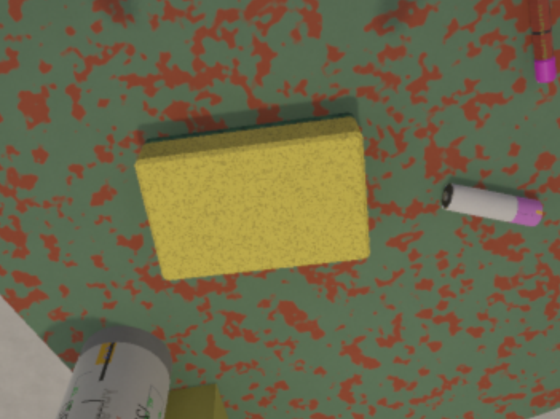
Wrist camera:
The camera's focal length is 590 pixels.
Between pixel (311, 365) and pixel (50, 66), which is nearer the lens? Pixel (50, 66).
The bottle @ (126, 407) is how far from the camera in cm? About 31.4 cm.
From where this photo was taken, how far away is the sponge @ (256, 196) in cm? About 29.0 cm.
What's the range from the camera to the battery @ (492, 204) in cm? About 31.6 cm.
